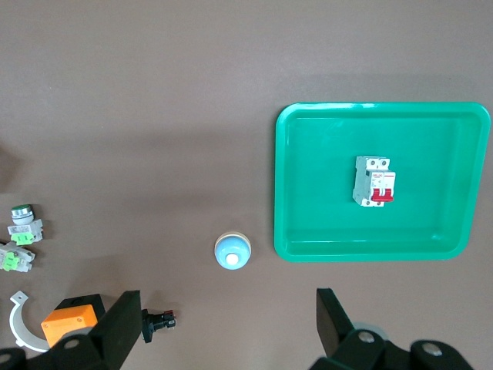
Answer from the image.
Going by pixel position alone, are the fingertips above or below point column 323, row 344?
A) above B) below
A)
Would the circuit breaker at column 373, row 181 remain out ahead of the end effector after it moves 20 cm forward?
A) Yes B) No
A)
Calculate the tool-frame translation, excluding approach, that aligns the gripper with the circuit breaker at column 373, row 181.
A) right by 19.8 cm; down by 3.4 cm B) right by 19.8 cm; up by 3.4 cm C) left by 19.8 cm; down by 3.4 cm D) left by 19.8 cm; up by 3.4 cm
B)
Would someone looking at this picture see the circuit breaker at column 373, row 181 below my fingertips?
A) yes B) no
B)
